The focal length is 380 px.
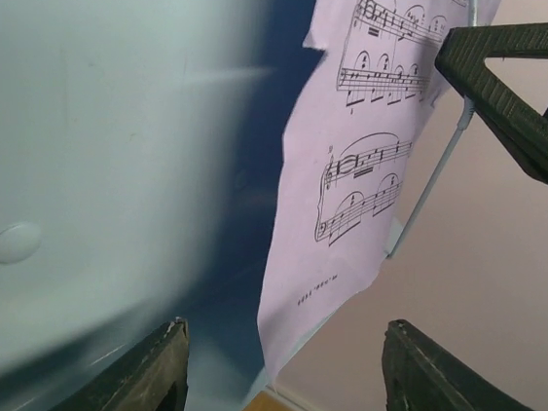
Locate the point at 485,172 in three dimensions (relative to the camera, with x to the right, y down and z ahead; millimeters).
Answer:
(255, -39, 454)

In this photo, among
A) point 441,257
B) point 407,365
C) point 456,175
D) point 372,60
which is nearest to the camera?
point 407,365

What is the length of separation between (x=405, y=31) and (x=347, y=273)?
0.284 ft

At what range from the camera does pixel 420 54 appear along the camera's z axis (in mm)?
138

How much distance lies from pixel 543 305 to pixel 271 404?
1.365 feet

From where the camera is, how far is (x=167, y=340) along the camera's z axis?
3.37 inches

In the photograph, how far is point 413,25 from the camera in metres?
0.125

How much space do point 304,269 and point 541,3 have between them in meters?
0.448

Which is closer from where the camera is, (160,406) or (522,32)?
(160,406)

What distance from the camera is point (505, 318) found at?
1.629 feet

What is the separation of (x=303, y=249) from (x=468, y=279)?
1.539 feet

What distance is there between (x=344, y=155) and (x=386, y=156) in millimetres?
36

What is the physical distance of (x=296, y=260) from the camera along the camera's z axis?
11.0cm

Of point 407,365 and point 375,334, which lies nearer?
point 407,365

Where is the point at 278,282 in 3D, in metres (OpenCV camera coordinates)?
(0.001, 0.021, 0.106)

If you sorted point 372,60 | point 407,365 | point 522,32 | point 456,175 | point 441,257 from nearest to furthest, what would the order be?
point 407,365
point 372,60
point 522,32
point 456,175
point 441,257

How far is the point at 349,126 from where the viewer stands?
0.111m

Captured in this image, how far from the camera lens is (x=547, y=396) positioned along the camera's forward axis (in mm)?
508

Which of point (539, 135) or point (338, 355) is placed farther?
point (338, 355)

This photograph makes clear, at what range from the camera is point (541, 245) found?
45.5 centimetres

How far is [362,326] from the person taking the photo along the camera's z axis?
57.7 cm

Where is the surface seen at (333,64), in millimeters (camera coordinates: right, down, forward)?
(14, -34, 92)
